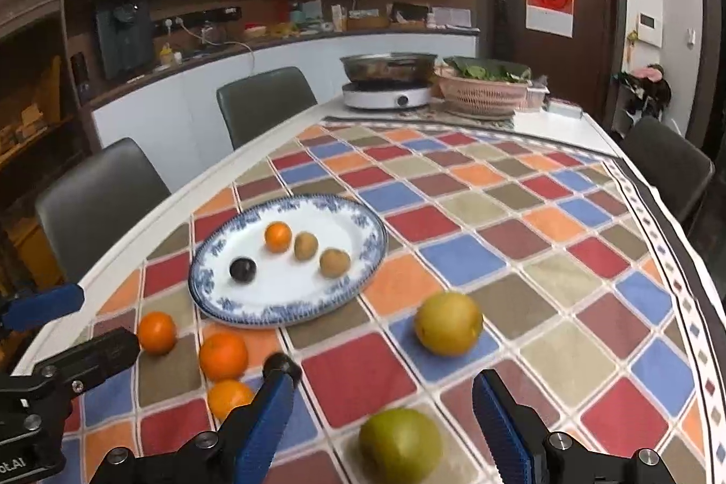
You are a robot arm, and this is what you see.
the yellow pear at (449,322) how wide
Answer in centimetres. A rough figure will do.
Close to 5 cm.
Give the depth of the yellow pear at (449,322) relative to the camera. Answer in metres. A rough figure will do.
0.22 m, roughly.
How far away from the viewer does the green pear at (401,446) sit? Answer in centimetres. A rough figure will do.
About 16 cm from the camera.
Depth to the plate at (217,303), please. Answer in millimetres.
Depth: 284 mm.
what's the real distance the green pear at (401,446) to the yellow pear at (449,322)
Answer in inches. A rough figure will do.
roughly 4 in
